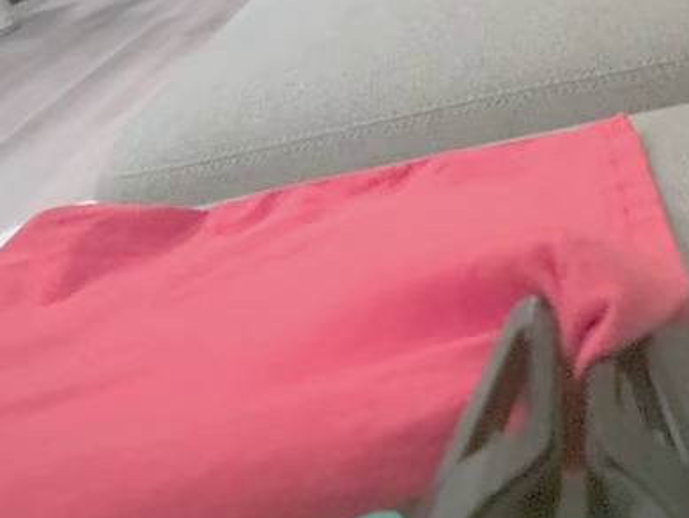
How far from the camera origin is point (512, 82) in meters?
0.59

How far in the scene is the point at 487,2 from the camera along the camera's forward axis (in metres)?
0.67

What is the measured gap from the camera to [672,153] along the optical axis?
1.103 ft

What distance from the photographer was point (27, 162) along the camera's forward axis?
203.1cm

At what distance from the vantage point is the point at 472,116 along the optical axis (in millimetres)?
591
